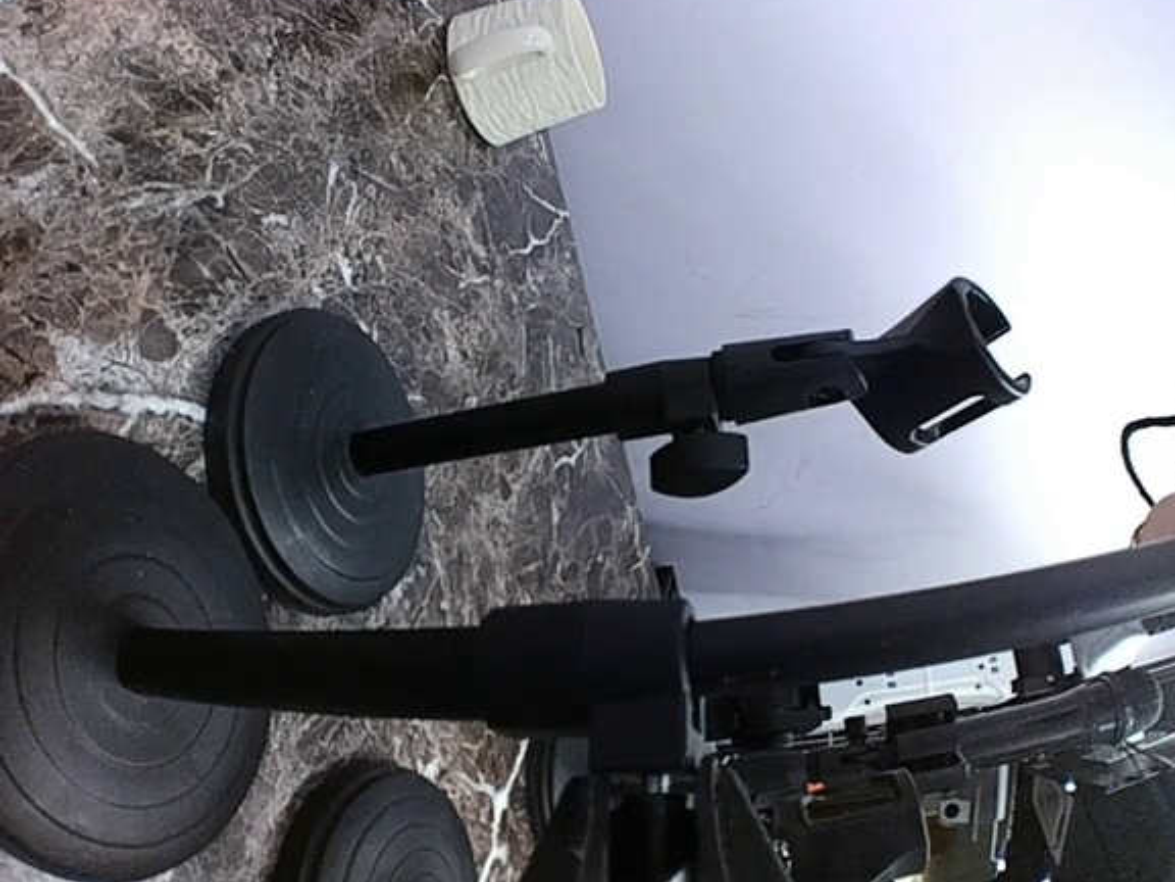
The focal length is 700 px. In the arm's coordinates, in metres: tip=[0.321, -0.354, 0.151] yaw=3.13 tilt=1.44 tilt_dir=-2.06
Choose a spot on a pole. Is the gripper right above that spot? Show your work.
Pole: pixel (368, 662)
Spot straight below the gripper: (120, 757)
Error right in the picture ≈ -0.006 m (measured in the arm's xy plane; from this camera angle, the point appears right of the landing spot)
Error up in the picture ≈ 0.024 m
Picture right, in the arm's axes = (cos(yaw), sin(yaw)) = (cos(3.13), sin(3.13)) = (-1.000, 0.012)
Picture up, in the arm's axes = (-sin(yaw), cos(yaw)) = (-0.012, -1.000)
Move = error right × picture right + error up × picture up = -0.006 × (-1.000, 0.012) + 0.024 × (-0.012, -1.000) = (0.006, -0.024) m
Target = tip + move = (0.321, -0.354) + (0.006, -0.024) = (0.327, -0.378) m
Distance to move = √(0.006² + (-0.024)²) = 0.025 m
Lined up (within 0.02 m)? 0.025 ≥ 0.02, so no
